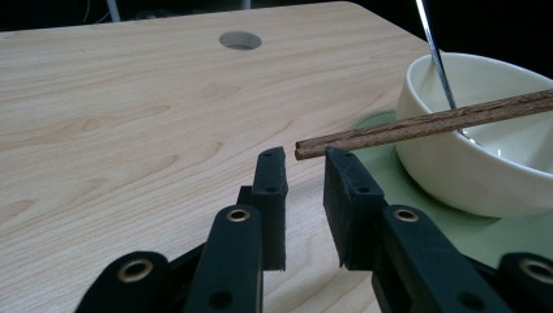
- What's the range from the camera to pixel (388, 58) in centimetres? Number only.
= 34.8
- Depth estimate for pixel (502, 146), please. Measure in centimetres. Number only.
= 21.3
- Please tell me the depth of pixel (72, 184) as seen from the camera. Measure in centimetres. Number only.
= 17.5
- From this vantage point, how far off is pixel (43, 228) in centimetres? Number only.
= 15.4
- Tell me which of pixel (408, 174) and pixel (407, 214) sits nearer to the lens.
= pixel (407, 214)
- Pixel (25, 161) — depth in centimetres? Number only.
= 18.3
